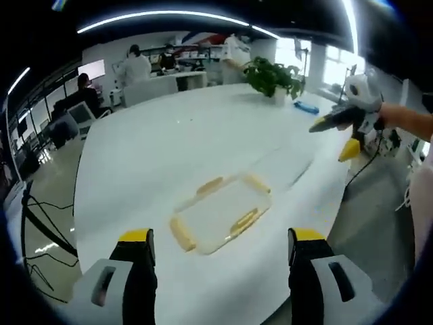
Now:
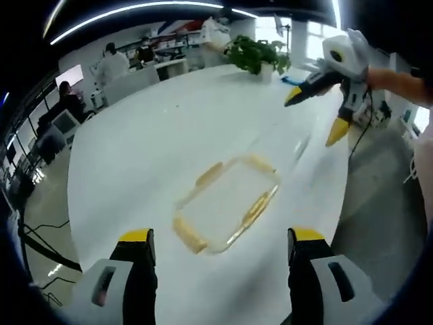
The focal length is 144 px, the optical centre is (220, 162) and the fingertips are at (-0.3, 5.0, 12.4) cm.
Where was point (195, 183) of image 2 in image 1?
[195, 192]
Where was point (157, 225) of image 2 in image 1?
[156, 224]
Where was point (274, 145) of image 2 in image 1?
[274, 168]
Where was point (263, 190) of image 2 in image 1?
[254, 206]
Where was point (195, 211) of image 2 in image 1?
[192, 216]
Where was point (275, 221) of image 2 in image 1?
[261, 235]
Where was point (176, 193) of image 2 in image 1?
[177, 198]
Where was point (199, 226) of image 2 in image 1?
[192, 229]
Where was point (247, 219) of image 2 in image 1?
[236, 229]
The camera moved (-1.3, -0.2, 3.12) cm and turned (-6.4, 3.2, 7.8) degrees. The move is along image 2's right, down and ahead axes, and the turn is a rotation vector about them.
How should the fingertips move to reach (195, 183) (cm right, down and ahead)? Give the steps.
Same point in image 1: (195, 192)
Lens distortion: small
Without the rotation = (195, 192) rotated by (6.4, -3.2, -7.8) degrees = (190, 179)
Disparity in x = 190 - 195 = -5 px, too small to triangulate
Estimated depth ≈ 26.2 cm
Right of the camera ≈ -4.8 cm
Down from the camera ≈ 3.9 cm
From the fingertips = (right, down, depth) - fingertips = (-4.8, 3.9, 26.2) - (-0.3, 5.0, 12.4) = (-4.5, -1.1, 13.8) cm
If I closed now, would that point be between the fingertips? no
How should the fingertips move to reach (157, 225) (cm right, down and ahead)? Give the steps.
Same point in image 1: (156, 224)
Lens distortion: too large to triangulate
Estimated depth ≈ 20.5 cm
Right of the camera ≈ -10.4 cm
Down from the camera ≈ 10.3 cm
From the fingertips = (right, down, depth) - fingertips = (-10.4, 10.3, 20.5) - (-0.3, 5.0, 12.4) = (-10.1, 5.3, 8.1) cm
If I closed now, would that point be between the fingertips? no
